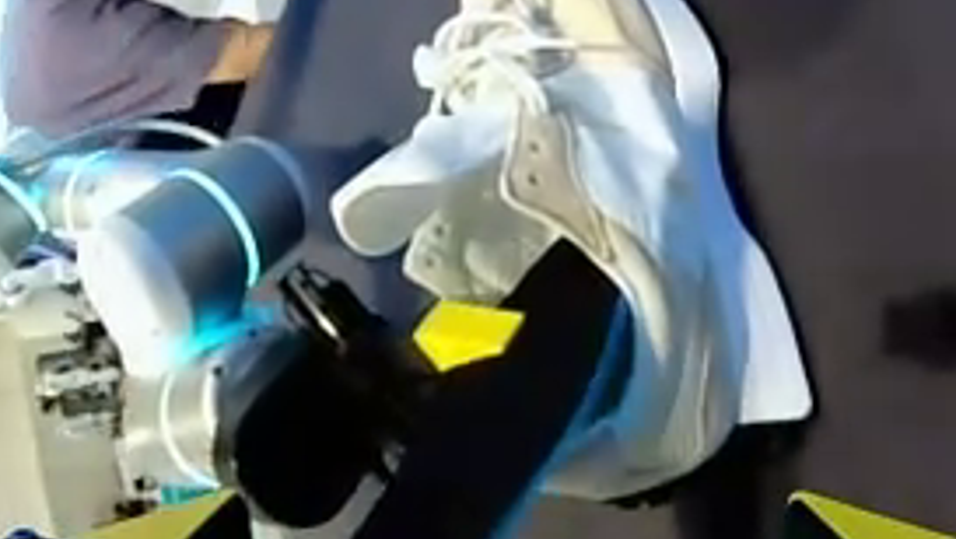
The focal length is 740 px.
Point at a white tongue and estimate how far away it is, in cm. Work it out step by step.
Position in the image: (390, 201)
Endpoints: (336, 228), (509, 122)
Size in pixels = √((509 − 336)² + (228 − 122)²) = 203 px
Real size ≈ 7.7 cm
Depth = focal length × real size ÷ size in pixels = 740 × 7.7 ÷ 203 = 28.1 cm
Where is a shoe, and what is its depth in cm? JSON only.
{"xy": [569, 78], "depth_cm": 29.2}
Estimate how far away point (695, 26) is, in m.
0.310
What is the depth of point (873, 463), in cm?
26.1
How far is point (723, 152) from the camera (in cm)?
31.7
